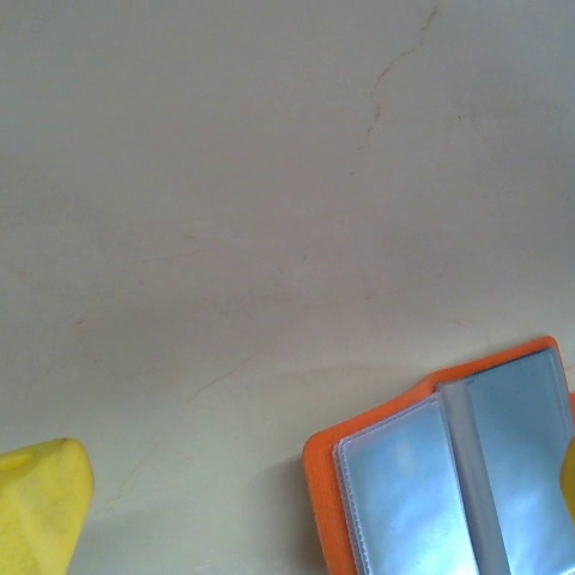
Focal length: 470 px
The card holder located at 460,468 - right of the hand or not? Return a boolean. True
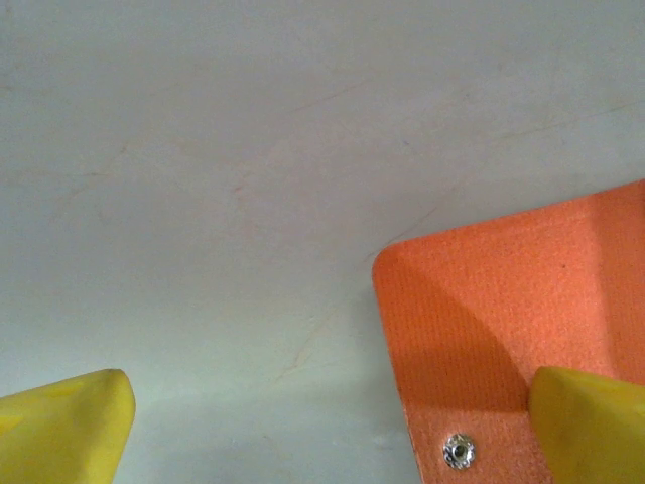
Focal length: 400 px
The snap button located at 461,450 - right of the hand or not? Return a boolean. True
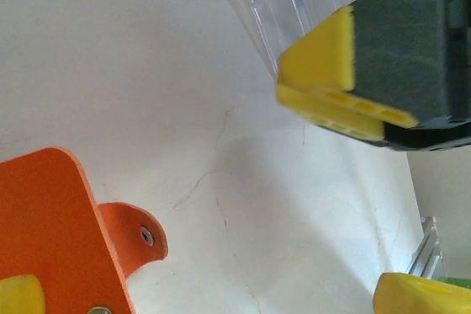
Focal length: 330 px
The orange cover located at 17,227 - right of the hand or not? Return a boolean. False
